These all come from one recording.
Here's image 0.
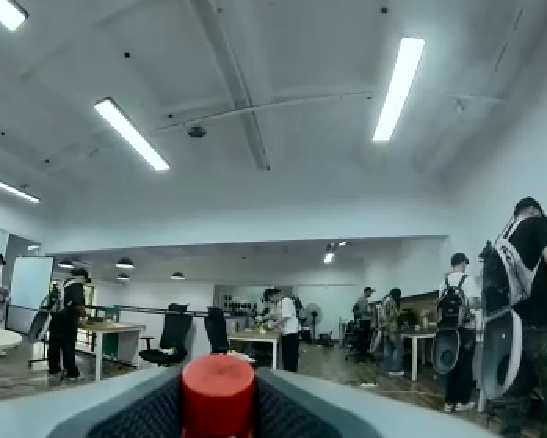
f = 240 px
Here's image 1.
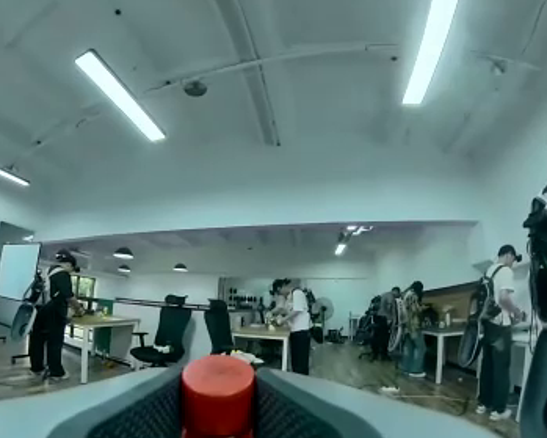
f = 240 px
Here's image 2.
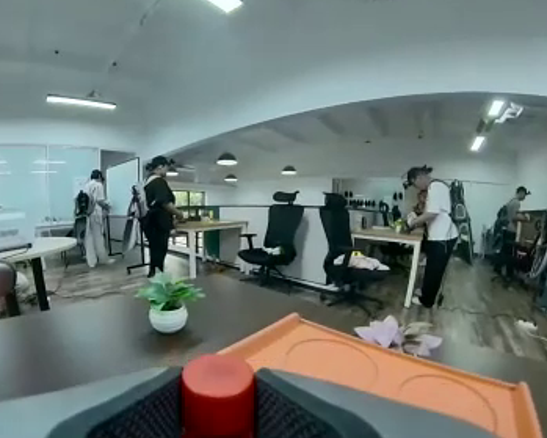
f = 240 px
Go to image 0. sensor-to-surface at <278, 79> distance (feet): 8.4
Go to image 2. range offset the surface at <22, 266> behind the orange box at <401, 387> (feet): 7.4
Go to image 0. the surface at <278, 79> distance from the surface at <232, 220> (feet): 6.9
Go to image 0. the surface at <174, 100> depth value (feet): 8.9
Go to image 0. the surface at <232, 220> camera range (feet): 12.2
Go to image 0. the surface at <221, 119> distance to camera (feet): 10.3
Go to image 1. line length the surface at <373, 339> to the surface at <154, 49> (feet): 20.8
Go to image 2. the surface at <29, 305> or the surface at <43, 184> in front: surface at <29, 305>
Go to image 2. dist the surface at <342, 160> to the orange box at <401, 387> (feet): 19.2
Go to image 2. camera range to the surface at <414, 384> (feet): 0.5
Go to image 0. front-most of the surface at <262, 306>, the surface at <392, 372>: surface at <392, 372>
